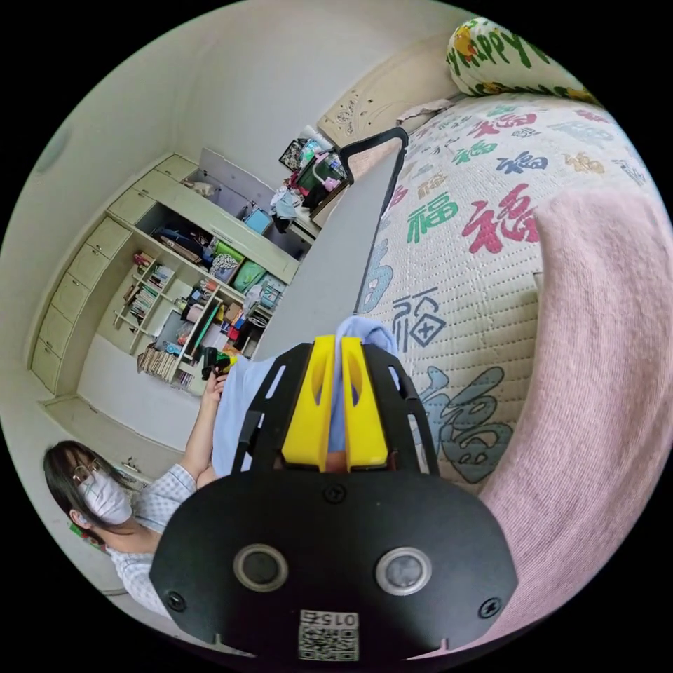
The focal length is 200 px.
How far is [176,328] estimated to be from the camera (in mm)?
2213

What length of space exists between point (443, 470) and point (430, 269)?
0.235 meters

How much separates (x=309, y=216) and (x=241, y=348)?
2.076 meters

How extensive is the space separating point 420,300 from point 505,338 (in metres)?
0.117

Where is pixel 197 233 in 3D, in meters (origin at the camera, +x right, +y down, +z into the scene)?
(-2.046, -1.548, 2.205)

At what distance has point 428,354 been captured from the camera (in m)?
0.191

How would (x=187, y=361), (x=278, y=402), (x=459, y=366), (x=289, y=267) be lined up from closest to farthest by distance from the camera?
(x=278, y=402)
(x=459, y=366)
(x=187, y=361)
(x=289, y=267)

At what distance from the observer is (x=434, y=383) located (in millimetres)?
172

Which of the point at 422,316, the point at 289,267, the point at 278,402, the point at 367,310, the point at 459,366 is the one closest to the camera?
the point at 278,402

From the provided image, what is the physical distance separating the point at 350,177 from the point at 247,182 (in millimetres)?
2070

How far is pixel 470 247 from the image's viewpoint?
19.6cm

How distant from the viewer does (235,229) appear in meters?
2.362

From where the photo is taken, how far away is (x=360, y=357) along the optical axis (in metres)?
0.099

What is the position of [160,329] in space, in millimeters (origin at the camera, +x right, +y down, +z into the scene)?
(-2571, -147, 2173)

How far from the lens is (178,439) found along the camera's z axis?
7.114 feet

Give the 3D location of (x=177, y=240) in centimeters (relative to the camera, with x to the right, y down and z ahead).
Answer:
(-213.3, -131.7, 190.6)

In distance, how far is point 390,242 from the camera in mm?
356

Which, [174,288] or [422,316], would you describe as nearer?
[422,316]

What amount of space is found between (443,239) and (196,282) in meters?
3.131

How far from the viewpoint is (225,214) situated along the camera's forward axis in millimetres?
2268

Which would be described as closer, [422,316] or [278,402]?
[278,402]

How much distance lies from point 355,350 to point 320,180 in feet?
7.463

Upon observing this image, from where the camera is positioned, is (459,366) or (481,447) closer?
(481,447)
